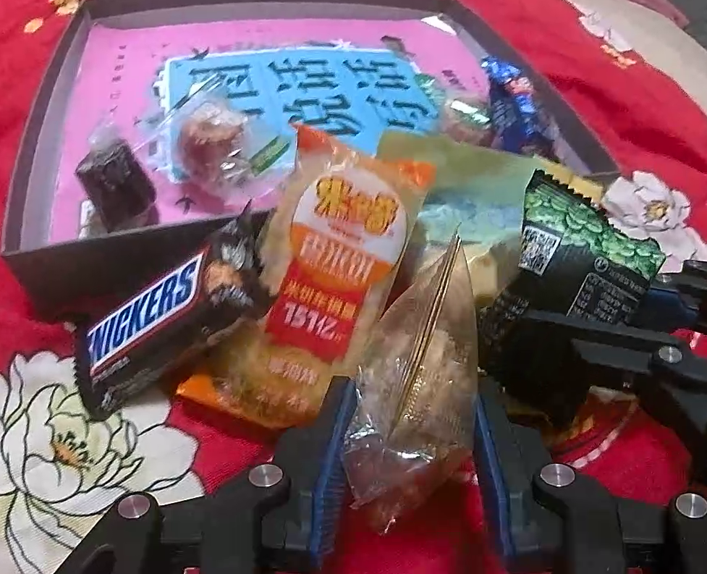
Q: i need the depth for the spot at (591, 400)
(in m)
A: Around 0.165 m
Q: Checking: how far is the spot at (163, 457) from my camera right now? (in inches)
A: Around 4.9 in
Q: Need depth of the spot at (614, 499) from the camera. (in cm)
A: Around 6.6 cm
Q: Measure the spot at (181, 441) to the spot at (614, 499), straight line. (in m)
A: Around 0.121 m
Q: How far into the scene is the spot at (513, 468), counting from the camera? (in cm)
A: Around 8.0 cm
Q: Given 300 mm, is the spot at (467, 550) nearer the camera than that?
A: Yep
